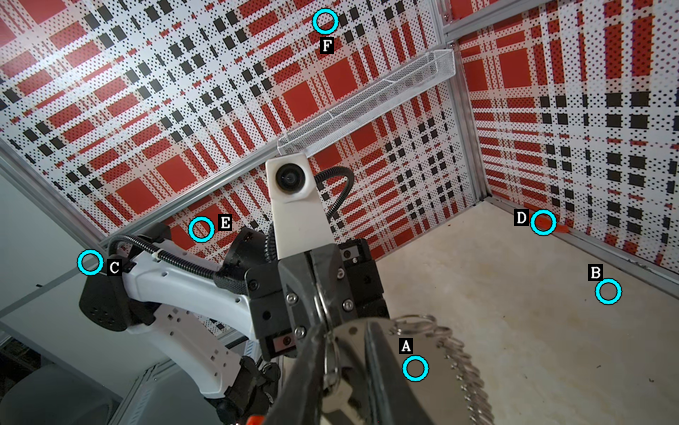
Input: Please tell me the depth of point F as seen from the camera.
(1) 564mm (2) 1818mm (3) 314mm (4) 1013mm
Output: (1) 564mm
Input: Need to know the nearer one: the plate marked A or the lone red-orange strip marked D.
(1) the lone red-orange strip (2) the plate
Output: (2) the plate
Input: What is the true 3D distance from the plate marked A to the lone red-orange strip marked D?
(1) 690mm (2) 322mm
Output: (1) 690mm
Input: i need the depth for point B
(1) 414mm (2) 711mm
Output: (1) 414mm
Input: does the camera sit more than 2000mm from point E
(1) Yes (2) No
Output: (2) No
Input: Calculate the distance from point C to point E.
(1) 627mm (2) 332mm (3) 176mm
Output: (2) 332mm
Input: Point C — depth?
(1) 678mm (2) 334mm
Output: (1) 678mm
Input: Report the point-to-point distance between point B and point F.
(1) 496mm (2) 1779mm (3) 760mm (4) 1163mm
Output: (3) 760mm
